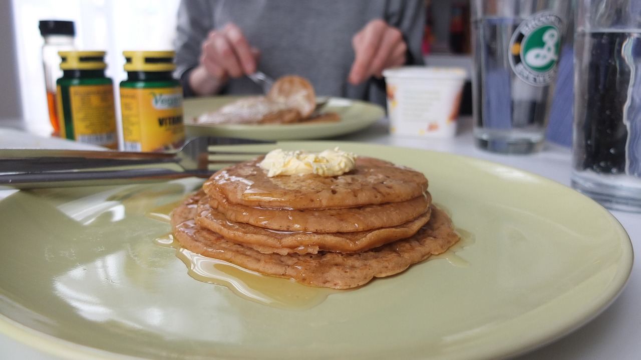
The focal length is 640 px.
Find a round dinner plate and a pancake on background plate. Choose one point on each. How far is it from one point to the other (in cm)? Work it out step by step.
Round dinner plate: pixel (283, 132), depth ≈ 75.4 cm
Pancake on background plate: pixel (273, 107), depth ≈ 86.3 cm
Gap across the image ≈ 4.7 cm
Depth gap = 86.3 − 75.4 = 10.9 cm
Straight-line distance = √(gap across the image² + depth gap²) = √(4.7² + 10.9²) = 11.9 cm
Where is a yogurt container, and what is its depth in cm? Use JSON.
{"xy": [423, 100], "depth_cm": 85.8}
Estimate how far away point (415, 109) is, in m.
0.864
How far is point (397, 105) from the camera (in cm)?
87.6
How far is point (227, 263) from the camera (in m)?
0.487
